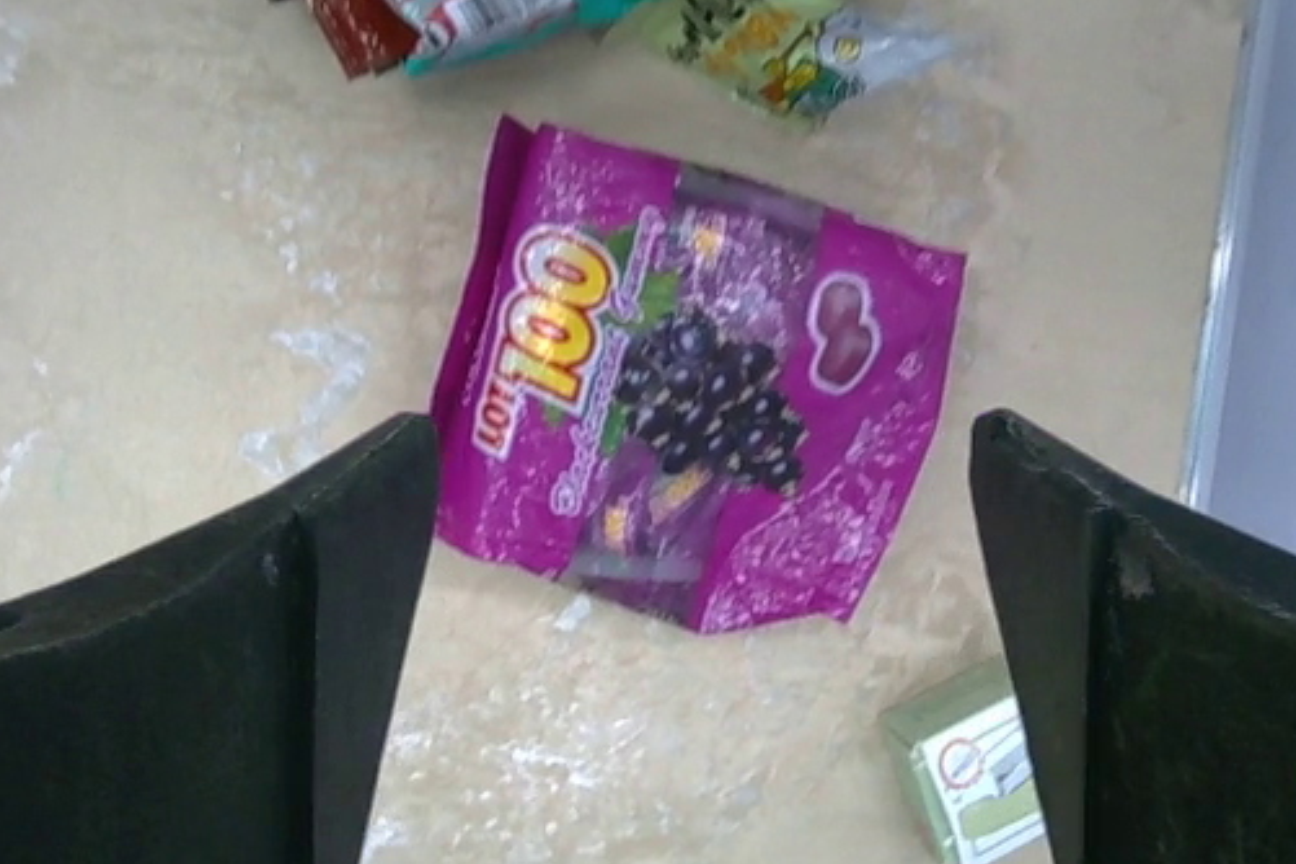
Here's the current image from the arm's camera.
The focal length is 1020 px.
- If the robot was trying to centre the small white-green box at (955,735), did its aim overshoot to the left?
- Yes.
- Sliding the small white-green box at (955,735) straight sideways out of the frame, which way is the longer trip, right or left?
- Left.
